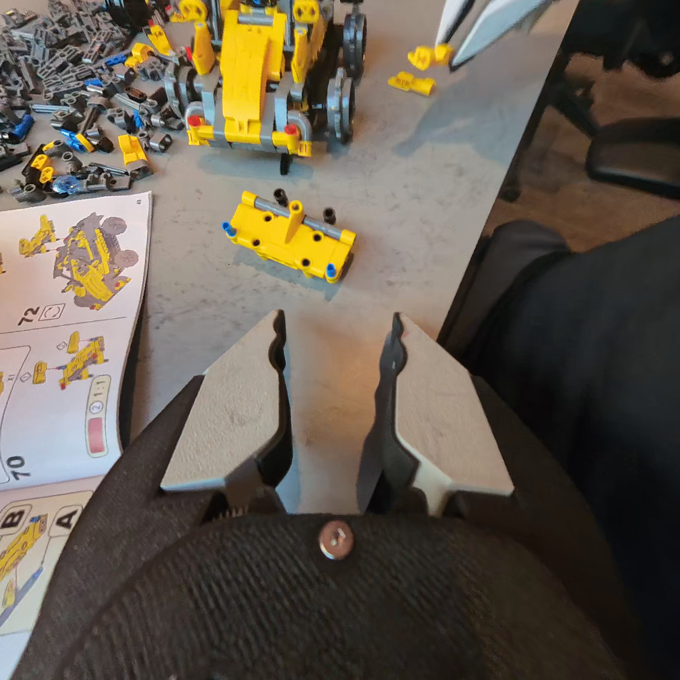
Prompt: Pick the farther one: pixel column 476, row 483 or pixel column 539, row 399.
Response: Pixel column 539, row 399

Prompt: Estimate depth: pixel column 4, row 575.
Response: 0.113 m

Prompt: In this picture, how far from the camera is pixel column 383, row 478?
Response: 0.142 m

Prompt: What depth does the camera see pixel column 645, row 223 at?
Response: 1.017 m

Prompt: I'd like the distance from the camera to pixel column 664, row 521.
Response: 0.103 m

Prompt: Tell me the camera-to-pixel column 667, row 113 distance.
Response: 1.197 m

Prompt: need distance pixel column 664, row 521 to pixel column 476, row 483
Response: 0.103 m

